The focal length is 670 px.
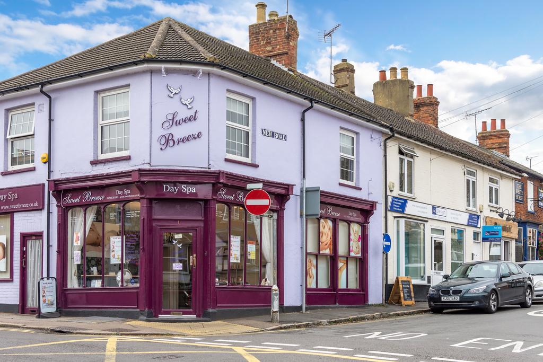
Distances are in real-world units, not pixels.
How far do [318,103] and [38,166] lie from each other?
811 cm

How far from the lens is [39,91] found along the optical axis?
60.1 ft

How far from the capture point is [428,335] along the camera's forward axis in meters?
13.2

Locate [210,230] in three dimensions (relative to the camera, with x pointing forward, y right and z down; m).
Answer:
(16.22, -1.47, 1.19)

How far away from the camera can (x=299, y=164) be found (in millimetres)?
19438

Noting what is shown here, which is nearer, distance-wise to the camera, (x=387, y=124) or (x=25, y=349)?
(x=25, y=349)

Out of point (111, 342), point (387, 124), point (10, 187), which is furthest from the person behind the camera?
point (387, 124)

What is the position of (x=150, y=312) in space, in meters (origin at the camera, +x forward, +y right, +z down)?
(15.76, -2.83, 3.08)

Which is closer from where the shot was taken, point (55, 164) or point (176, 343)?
point (176, 343)

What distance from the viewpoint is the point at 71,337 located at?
41.5ft

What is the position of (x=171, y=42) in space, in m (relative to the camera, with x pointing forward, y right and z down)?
(17.86, -2.67, -3.68)

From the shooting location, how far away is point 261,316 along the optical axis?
17.3 meters

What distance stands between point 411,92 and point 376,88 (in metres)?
1.79

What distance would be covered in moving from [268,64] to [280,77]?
99.3 inches

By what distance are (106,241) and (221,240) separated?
9.49 feet

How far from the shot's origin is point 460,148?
30.1m

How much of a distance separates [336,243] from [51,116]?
9258 millimetres

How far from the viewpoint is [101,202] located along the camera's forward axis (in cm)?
1689

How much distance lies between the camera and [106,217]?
55.6 ft

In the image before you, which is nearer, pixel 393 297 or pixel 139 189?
pixel 139 189

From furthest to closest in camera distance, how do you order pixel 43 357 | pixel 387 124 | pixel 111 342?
pixel 387 124 → pixel 111 342 → pixel 43 357

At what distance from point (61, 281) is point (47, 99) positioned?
497cm

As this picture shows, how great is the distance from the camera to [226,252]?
17047 mm
